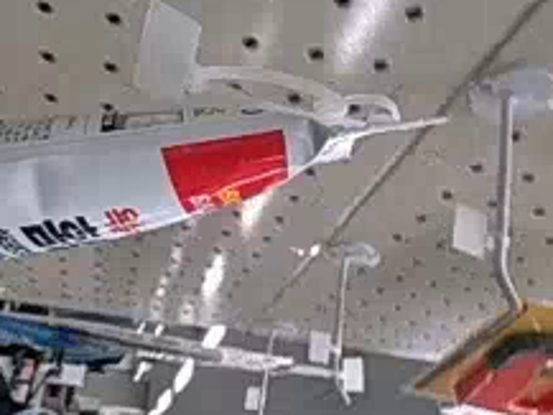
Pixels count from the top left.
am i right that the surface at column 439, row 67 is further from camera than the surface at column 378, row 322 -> no
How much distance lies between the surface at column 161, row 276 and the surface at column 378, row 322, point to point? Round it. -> 0.20 metres
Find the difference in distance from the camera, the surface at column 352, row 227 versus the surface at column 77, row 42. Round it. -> 0.14 metres
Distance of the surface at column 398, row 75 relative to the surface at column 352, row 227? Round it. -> 0.14 metres
